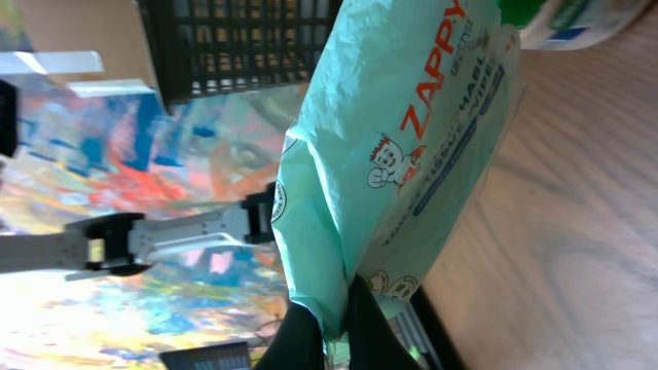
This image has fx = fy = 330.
Give me the range from the camera to the surface at column 429, row 22.
Answer: About 7.5 centimeters.
The surface at column 534, row 264 or the surface at column 574, row 221: which one is nearer the camera?
Answer: The surface at column 574, row 221 sits closer.
Camera-to-surface at column 417, row 119 range?
Answer: The camera is 7.8 centimeters from the surface at column 417, row 119.
Determine the distance from the surface at column 417, row 119 to the surface at column 113, row 195.
Answer: It comes to 122.0 centimeters.
How far off is the surface at column 325, row 148 from whoever took this picture?
Answer: I'd estimate 7.4 centimeters.
How far is the surface at column 113, row 195 from me, looking through this camera?
Answer: Estimated at 107.0 centimeters.
